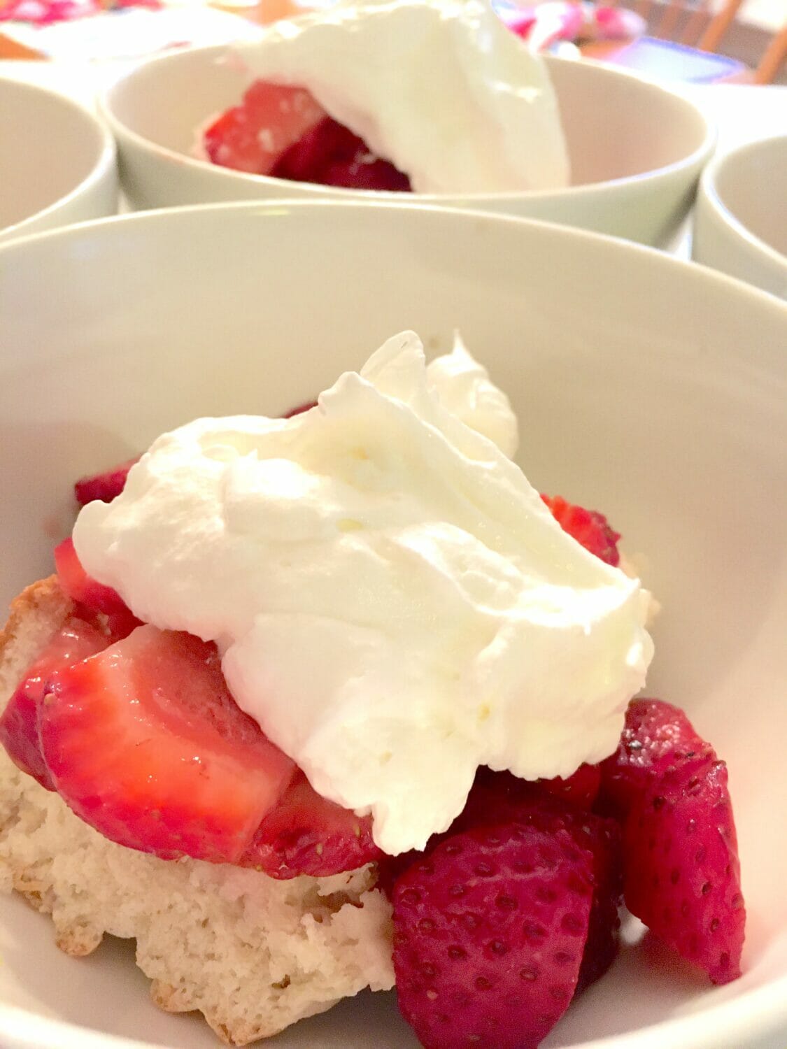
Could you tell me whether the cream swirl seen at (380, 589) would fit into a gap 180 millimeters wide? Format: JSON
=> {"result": true}
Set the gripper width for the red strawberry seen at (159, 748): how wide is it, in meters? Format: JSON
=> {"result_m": 0.027}
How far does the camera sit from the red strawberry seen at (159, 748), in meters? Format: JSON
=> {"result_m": 0.218}
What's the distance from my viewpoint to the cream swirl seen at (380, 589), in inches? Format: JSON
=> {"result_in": 8.7}
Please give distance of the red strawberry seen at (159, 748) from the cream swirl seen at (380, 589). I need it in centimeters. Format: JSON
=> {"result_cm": 3.7}
